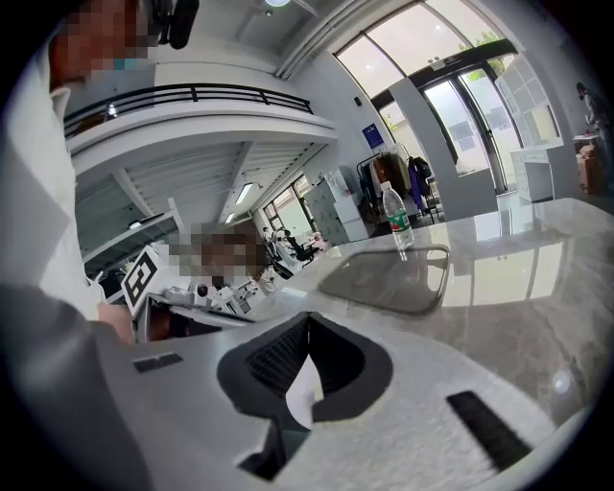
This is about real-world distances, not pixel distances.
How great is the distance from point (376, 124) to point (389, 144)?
508 millimetres

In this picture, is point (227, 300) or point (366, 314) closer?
point (366, 314)

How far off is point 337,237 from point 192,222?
4.375 metres

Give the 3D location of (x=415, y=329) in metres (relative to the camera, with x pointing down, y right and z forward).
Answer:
(0.149, 0.177, 0.184)

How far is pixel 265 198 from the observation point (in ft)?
15.788

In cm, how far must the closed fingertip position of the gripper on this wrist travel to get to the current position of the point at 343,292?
31.7

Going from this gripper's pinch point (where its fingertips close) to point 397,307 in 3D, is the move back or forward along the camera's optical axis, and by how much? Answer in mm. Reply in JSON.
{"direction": "forward", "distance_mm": 140}

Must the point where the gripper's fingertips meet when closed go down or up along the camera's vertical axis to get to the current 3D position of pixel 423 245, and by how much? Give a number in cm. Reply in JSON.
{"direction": "up", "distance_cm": 3.5}

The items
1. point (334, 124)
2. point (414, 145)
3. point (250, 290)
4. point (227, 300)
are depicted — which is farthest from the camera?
point (250, 290)

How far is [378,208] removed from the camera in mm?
2708

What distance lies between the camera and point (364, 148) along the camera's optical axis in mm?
2710

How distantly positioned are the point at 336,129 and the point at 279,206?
3.132 meters

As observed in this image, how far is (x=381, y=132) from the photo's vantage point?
234.8 centimetres

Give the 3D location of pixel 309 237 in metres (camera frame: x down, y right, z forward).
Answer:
(-0.068, 0.007, 4.694)

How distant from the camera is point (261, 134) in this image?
186.9 cm

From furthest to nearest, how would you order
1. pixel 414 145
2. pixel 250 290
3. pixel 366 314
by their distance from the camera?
pixel 250 290 → pixel 414 145 → pixel 366 314

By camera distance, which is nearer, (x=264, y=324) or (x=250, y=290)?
(x=264, y=324)

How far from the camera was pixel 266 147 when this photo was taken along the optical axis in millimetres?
2683

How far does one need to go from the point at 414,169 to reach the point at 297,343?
3.035m

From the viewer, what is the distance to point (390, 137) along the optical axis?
230.4 centimetres

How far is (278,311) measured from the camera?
44.6 centimetres

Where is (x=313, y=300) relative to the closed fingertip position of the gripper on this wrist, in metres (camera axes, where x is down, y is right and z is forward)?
(0.135, 0.019, 0.316)

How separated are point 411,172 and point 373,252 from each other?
253.1cm

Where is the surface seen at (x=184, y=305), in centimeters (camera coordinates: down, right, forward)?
(7.3, -13.6, 12.1)

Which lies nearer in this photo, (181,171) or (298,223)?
(181,171)

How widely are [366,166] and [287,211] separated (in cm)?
317.1

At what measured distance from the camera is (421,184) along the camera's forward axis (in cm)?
206.6
